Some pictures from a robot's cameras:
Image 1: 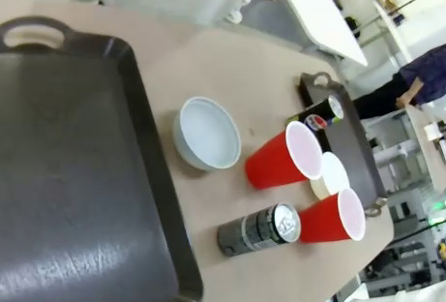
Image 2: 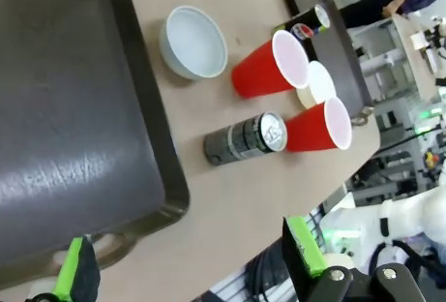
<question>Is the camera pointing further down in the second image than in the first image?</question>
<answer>yes</answer>
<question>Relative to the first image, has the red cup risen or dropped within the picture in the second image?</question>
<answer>risen</answer>
